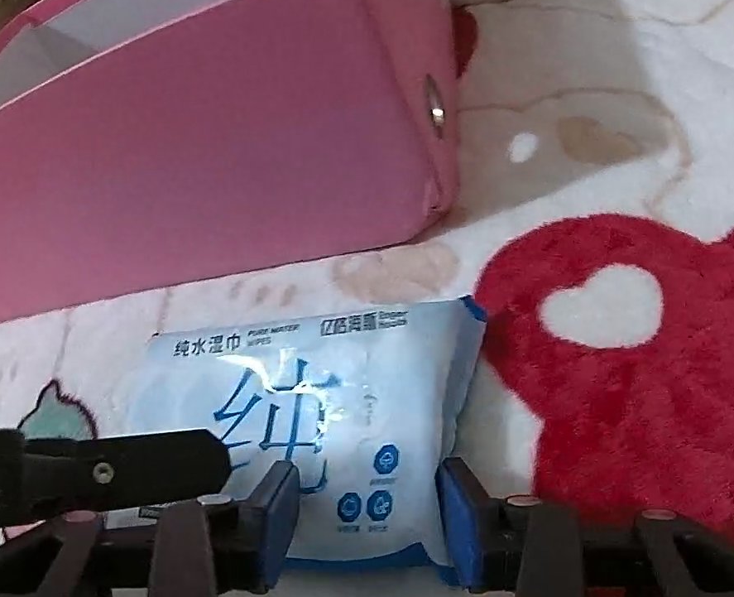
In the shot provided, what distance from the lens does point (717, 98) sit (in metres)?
0.21

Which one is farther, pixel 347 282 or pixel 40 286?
pixel 40 286

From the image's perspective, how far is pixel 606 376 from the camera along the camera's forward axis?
0.16 meters

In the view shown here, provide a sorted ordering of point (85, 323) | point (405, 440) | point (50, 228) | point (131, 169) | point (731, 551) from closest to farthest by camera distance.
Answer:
point (731, 551) → point (405, 440) → point (131, 169) → point (50, 228) → point (85, 323)

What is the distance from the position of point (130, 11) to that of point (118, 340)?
0.796ft

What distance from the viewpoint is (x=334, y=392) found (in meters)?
0.15

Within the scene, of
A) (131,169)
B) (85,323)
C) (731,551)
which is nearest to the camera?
(731,551)

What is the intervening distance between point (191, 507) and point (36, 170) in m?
0.18

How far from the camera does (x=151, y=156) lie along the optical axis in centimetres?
20.5

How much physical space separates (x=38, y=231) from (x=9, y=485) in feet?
0.57

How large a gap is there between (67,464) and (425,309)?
92 mm

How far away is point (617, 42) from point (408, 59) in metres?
0.13

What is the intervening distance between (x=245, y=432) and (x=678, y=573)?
0.11 metres

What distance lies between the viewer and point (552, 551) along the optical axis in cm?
7.7

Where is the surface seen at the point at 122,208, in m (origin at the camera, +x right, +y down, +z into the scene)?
(-0.095, -0.036, 0.227)

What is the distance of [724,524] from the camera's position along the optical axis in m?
0.12

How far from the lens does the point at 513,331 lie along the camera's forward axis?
181mm

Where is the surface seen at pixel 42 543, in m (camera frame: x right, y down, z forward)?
(-0.047, 0.035, 0.076)

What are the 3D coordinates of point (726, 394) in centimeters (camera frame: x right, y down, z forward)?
(9.3, 2.4, 13.9)

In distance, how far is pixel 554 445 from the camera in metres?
0.15

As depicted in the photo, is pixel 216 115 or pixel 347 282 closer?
pixel 216 115

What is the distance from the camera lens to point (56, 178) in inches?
8.49

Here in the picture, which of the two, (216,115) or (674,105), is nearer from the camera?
(216,115)
